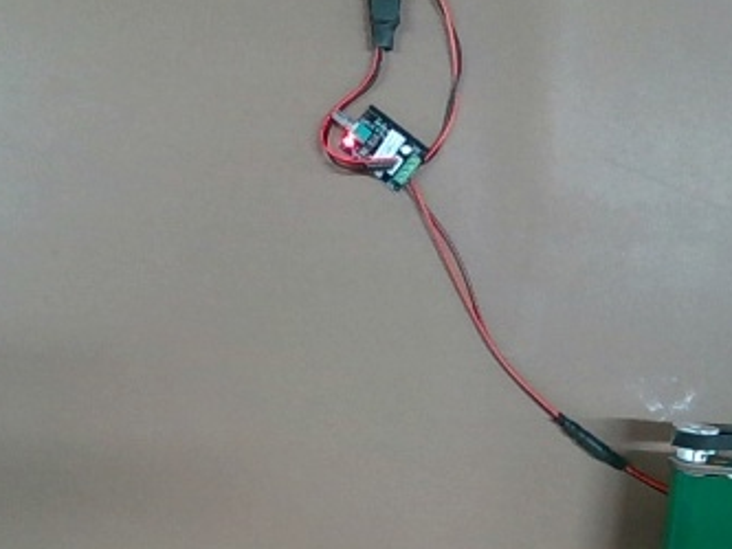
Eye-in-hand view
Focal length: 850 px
the spot at pixel <201, 400> camera distance (cm) = 57
dist the spot at pixel <357, 495> to the spot at pixel <366, 334> (cm) = 11
real distance the spot at pixel <201, 400> to the spot at pixel <236, 453> (cm) = 4
the spot at pixel <124, 359> depth (cm) = 57
the spot at pixel <236, 453> camera range (cm) = 58
estimated depth of the spot at pixel <234, 23> (cm) = 57
